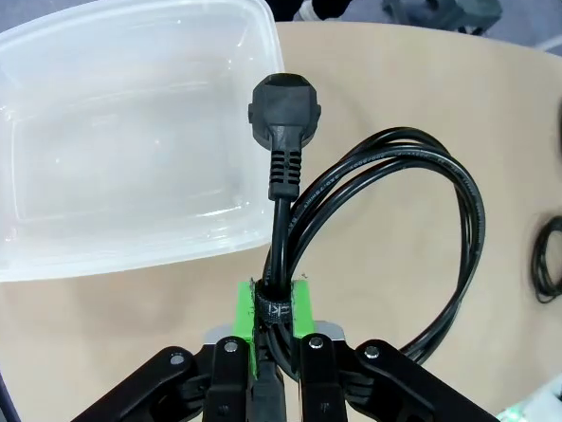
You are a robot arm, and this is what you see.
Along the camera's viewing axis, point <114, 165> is 31.7 cm out.
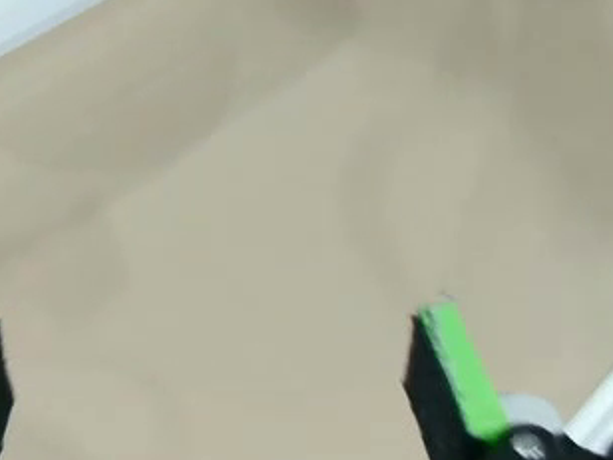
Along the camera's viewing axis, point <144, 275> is 38.4 cm out.
